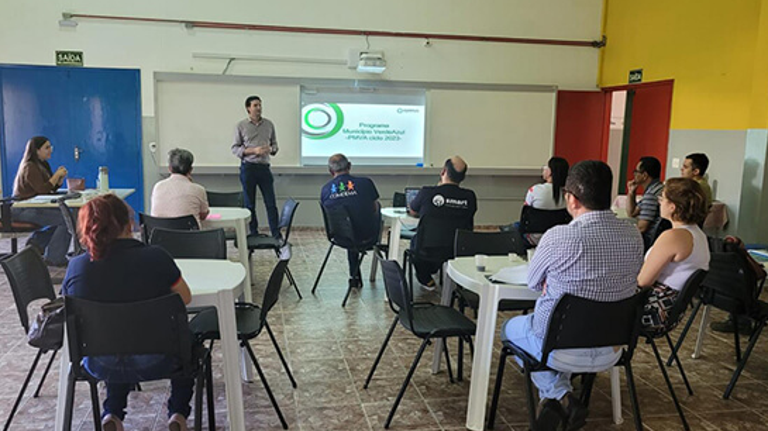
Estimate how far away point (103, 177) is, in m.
5.785
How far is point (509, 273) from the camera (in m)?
2.826
